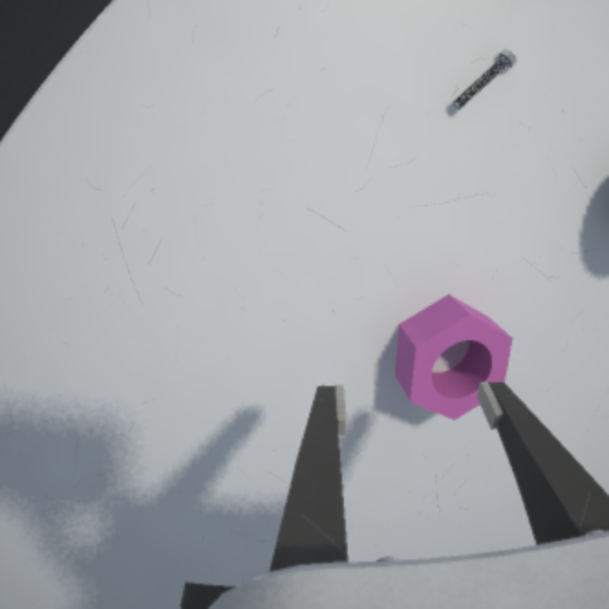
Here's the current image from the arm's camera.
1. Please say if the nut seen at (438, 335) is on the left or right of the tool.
Right.
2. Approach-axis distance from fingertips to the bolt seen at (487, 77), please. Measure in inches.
Approximately 2.4 in.
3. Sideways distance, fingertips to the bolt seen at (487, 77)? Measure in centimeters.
3.3 cm right.
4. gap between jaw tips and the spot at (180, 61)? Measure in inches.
Approximately 4.9 in.
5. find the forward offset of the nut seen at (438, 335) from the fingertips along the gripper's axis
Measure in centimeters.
Approximately 3.5 cm.
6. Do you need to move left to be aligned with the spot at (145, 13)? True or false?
True.
